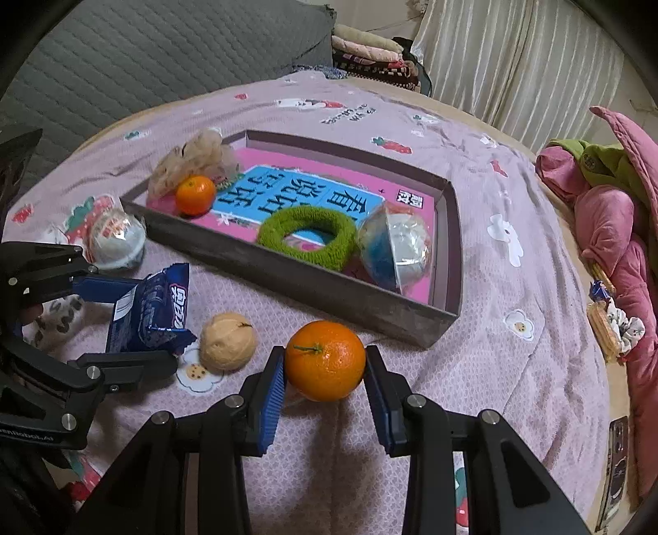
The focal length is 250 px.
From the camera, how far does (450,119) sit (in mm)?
629

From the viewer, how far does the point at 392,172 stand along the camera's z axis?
292 mm

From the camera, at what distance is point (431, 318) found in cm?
13.6

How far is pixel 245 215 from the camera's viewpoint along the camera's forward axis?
0.696 ft

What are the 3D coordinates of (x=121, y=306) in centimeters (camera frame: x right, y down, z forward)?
(-12.5, 1.1, 11.6)

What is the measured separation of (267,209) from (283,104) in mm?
445

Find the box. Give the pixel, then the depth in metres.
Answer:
(444,321), 0.134 metres

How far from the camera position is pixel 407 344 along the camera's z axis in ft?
0.52

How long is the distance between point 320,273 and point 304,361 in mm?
56

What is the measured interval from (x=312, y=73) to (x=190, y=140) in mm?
923

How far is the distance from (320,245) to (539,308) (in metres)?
0.24

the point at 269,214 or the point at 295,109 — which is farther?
the point at 295,109

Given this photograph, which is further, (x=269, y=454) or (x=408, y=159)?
(x=408, y=159)

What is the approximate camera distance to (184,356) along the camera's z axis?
137mm

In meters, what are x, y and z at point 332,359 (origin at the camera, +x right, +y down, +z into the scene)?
(0.002, 0.029, 0.100)

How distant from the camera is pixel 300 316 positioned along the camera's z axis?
0.529ft

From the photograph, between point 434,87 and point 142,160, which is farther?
point 434,87

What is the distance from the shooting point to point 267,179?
0.26 metres
